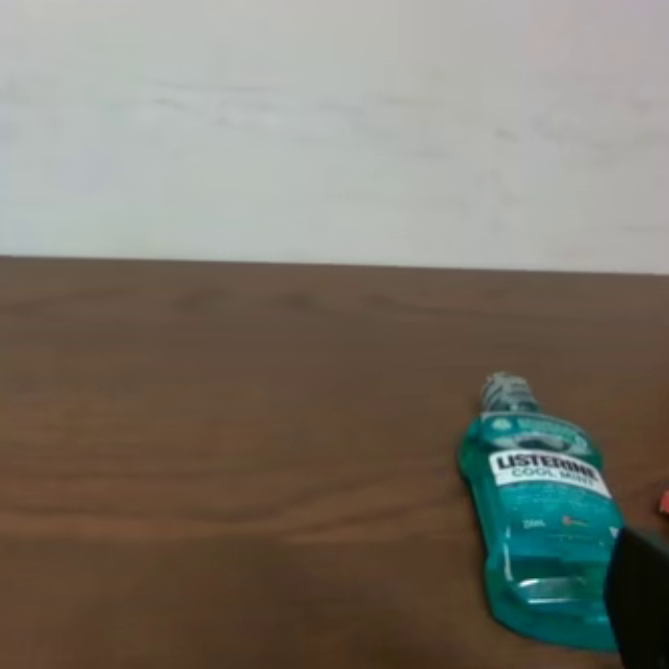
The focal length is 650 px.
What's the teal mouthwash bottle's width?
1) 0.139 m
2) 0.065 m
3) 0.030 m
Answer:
2
